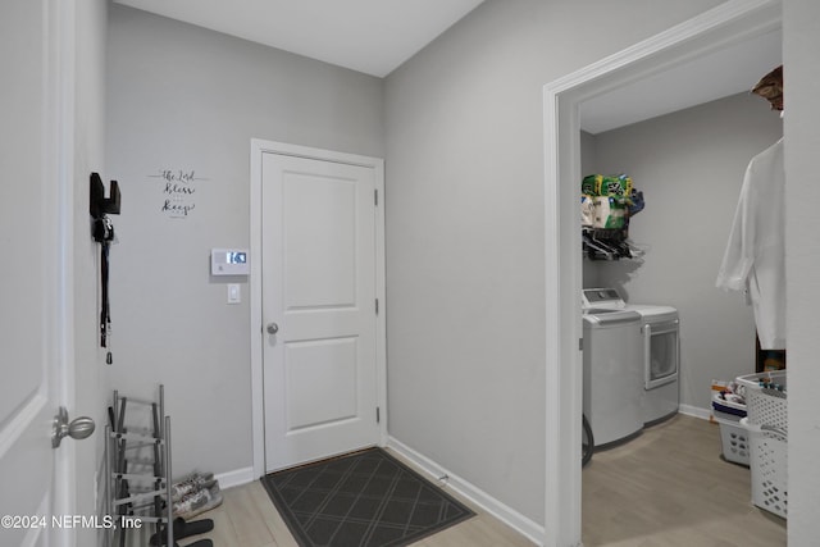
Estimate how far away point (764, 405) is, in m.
2.207
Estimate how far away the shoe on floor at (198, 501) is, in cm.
214.3
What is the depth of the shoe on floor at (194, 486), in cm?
222.9
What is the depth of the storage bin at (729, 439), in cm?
272.1
